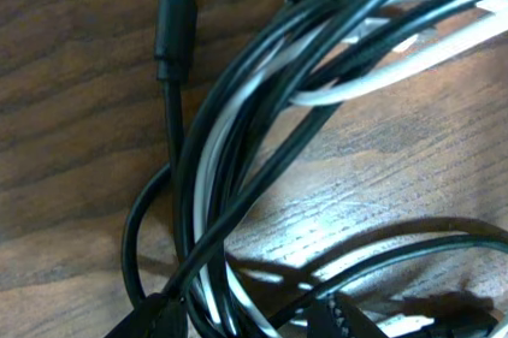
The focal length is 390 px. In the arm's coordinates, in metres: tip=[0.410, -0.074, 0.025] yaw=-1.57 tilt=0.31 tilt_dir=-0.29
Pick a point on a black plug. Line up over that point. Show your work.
Black plug: at (171, 34)
Spot straight below the gripper: (239, 286)
Offset right in the picture ≈ -0.018 m
Offset up in the picture ≈ 0.069 m
Picture right, in the arm's axes = (cos(yaw), sin(yaw)) = (cos(-1.57), sin(-1.57)) = (0.001, -1.000)
Picture up, in the arm's axes = (-sin(yaw), cos(yaw)) = (1.000, 0.001)
Move = offset right × picture right + offset up × picture up = -0.018 × (0.001, -1.000) + 0.069 × (1.000, 0.001) = (0.069, 0.018) m
Goal = tip + move = (0.410, -0.074) + (0.069, 0.018) = (0.479, -0.056) m
Distance to move = √(0.069² + 0.018²) = 0.071 m
Lined up already (within 0.02 m)? 0.071 ≥ 0.02, so no
